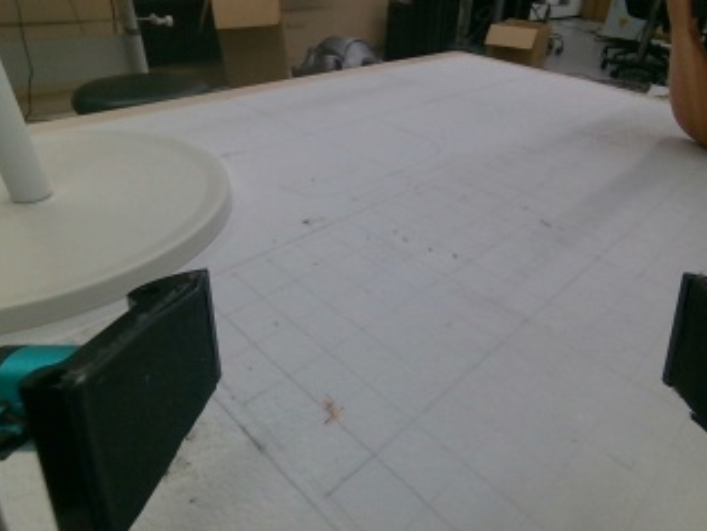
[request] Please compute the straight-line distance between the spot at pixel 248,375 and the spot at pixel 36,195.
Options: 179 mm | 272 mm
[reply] 179 mm
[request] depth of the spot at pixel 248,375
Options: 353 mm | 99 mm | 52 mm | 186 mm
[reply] 186 mm
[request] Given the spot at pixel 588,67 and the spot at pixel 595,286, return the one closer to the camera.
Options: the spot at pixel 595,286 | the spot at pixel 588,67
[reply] the spot at pixel 595,286
